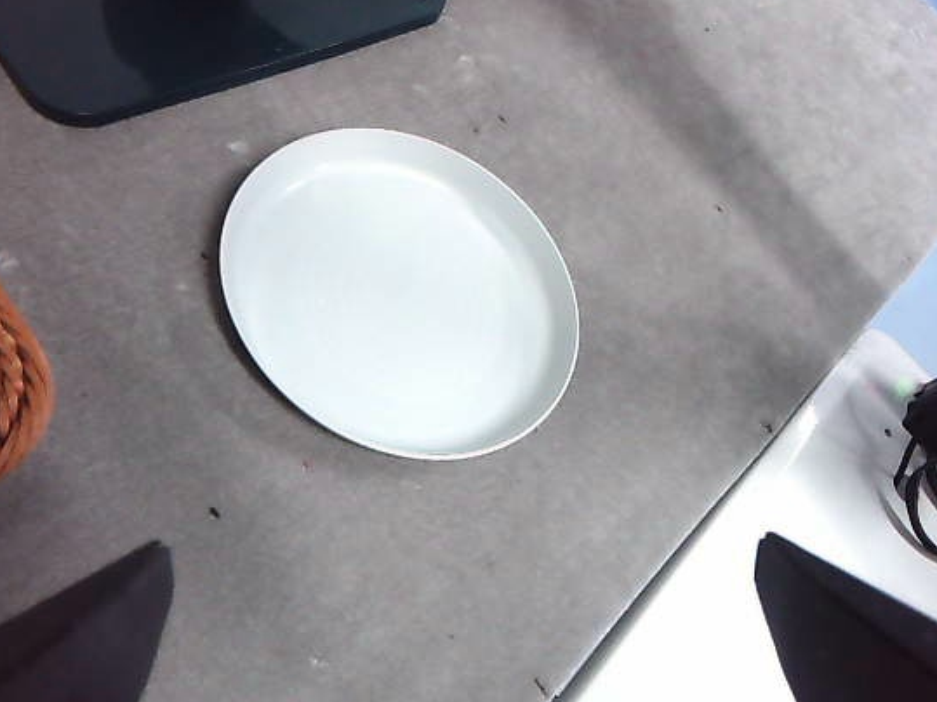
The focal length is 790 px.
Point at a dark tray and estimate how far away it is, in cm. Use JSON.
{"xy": [108, 37], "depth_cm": 39.4}
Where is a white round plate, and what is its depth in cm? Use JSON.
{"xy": [397, 289], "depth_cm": 40.5}
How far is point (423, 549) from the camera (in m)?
0.355
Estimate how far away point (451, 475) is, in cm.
37.6
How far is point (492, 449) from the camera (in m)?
0.374
